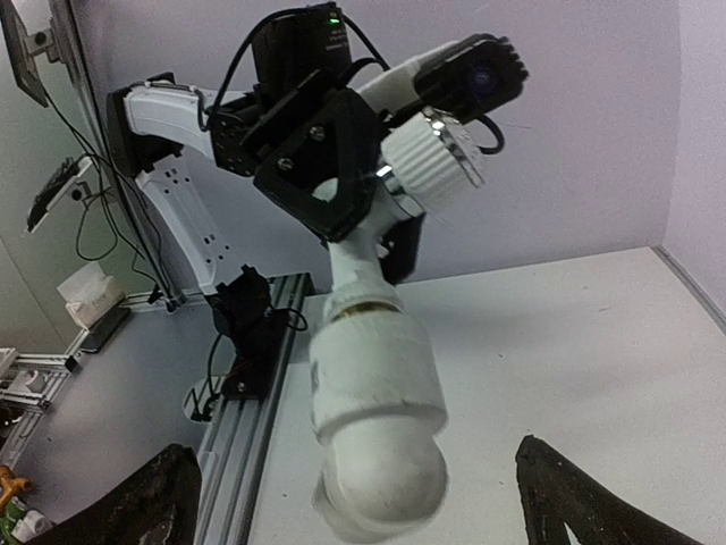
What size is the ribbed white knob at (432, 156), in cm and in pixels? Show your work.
Real size ≈ 3.5 cm
Edge pixels: (410, 119), (456, 195)
Size in the image = √((456 - 410)² + (195 - 119)²) = 89 px
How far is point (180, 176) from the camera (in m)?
0.49
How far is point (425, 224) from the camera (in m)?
0.68
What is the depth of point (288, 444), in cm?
47.4
